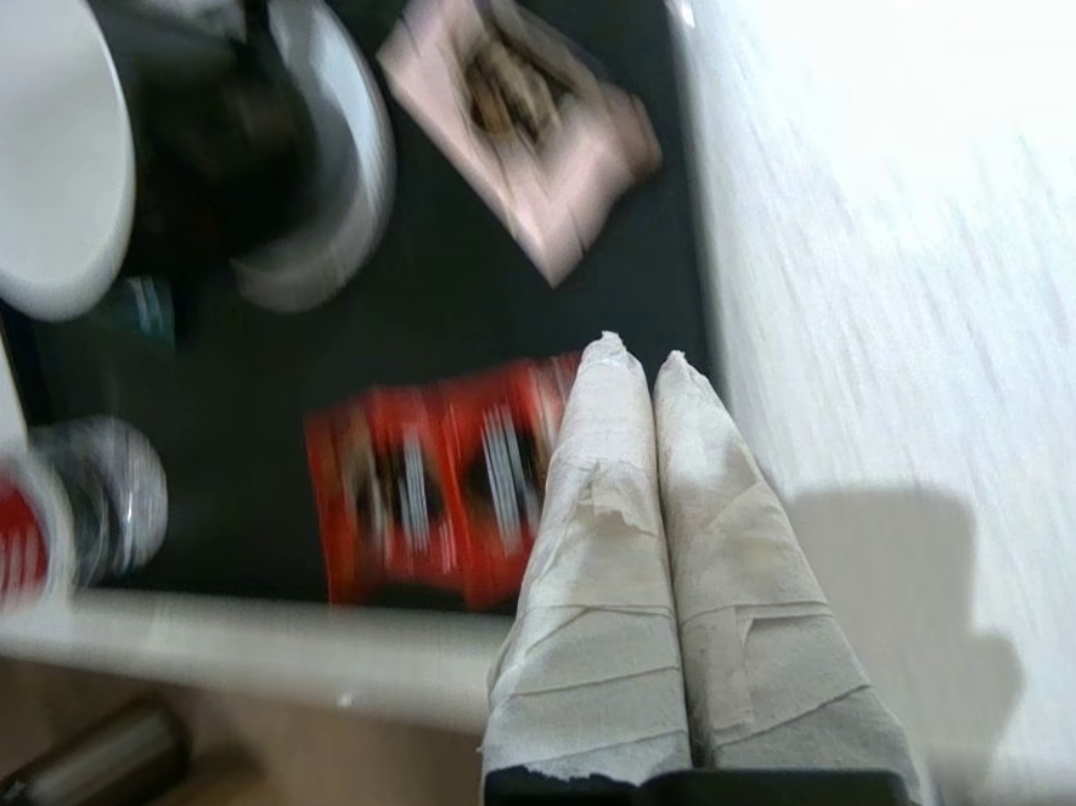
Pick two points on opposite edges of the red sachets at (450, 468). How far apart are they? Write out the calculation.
True span ≈ 8.7 cm
Edge pixels: (438, 383), (472, 609)
Apparent span = √((472 - 438)² + (609 - 383)²) = 229 px
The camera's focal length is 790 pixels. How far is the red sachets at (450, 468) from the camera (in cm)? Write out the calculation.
Distance = focal length × true span / apparent span = 790 × 8.7 / 229 = 30.0 cm
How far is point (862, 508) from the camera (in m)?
0.227
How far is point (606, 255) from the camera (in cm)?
24.7
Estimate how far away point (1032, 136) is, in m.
0.189
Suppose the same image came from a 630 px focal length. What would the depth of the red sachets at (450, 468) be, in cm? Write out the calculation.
Distance = focal length × true span / apparent span = 630 × 8.7 / 229 = 23.9 cm
